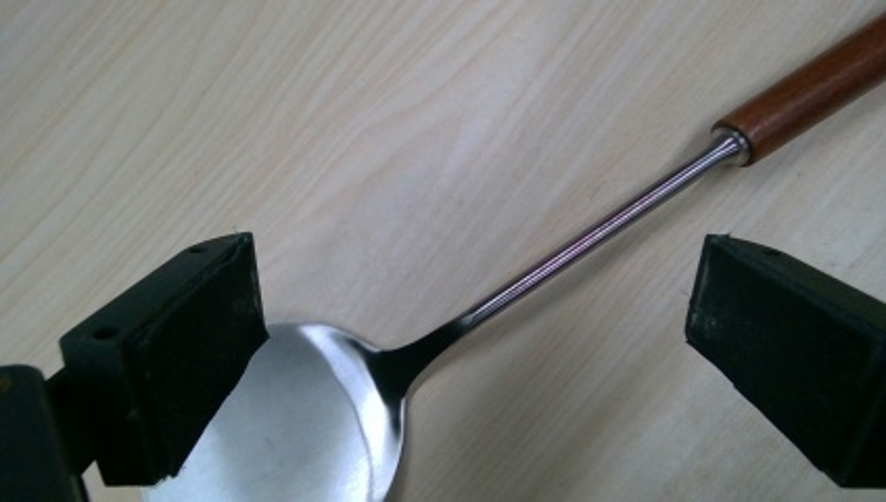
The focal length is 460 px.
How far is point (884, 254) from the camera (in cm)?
13.6
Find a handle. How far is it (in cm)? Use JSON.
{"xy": [847, 70], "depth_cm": 13.2}
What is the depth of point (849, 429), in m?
0.062
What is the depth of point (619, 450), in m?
0.141
